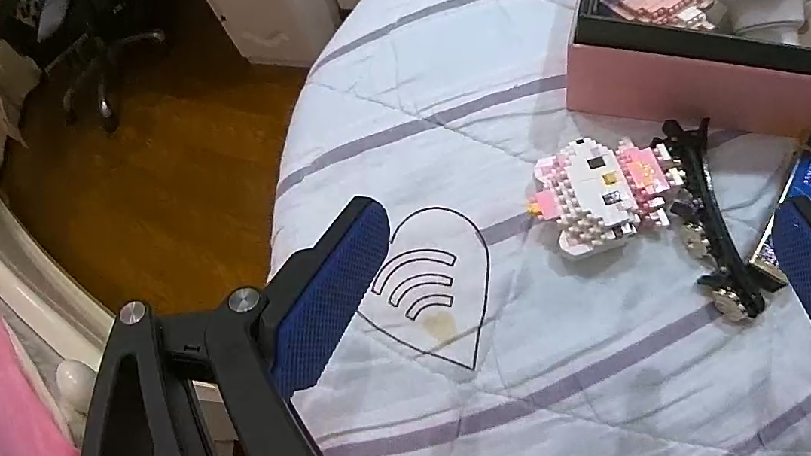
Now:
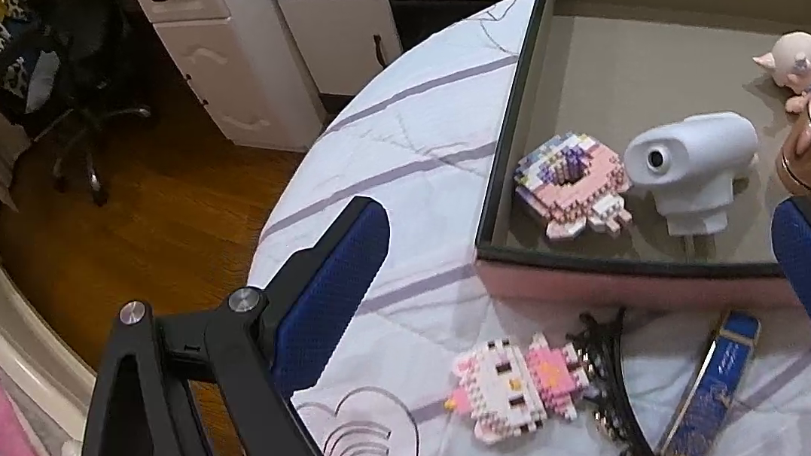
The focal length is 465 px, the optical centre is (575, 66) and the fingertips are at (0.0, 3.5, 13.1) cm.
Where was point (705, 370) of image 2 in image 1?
[790, 186]
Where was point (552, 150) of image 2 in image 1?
out of view
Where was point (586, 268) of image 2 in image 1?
[683, 51]
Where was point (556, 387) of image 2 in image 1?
[650, 186]
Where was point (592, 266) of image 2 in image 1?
[689, 48]
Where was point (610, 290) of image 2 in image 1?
[699, 87]
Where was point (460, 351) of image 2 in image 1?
[539, 159]
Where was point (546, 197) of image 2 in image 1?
[632, 4]
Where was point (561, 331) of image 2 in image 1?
[646, 138]
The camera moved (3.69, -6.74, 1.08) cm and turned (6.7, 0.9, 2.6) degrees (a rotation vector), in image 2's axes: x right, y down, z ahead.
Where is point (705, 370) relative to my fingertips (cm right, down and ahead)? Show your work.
Same point in image 1: (790, 186)
Lens distortion: too large to triangulate
Estimated depth ≈ 16.8 cm
Right of the camera ≈ 5.7 cm
Down from the camera ≈ 13.5 cm
From the fingertips = (right, down, depth) − fingertips = (5.7, 13.5, 16.8) − (0.0, 3.5, 13.1) = (5.7, 10.0, 3.7) cm
Would closing now pinch that exact spot? no
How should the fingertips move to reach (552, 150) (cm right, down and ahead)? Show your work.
Same point in image 1: out of view, so can't triangulate
Estimated depth ≈ 23.9 cm
Right of the camera = (x − centre x) × depth / focal length = (552 − 575) × 23.9 / 465 = -1.2 cm
Down from the camera = (y − centre y) × depth / focal length = (150 − 66) × 23.9 / 465 = 4.3 cm
From the fingertips = (right, down, depth) − fingertips = (-1.2, 4.3, 23.9) − (0.0, 3.5, 13.1) = (-1.2, 0.8, 10.8) cm
Would closing now pinch that exact spot? no
